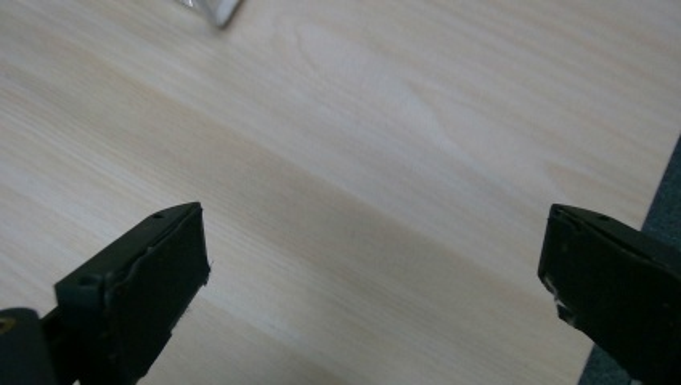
- Estimate depth: the point at (28, 138).
- 183 mm.
- What's the range from the camera to the point at (384, 196)?
- 182 mm.
- the depth at the point at (65, 95)?
- 187 mm.
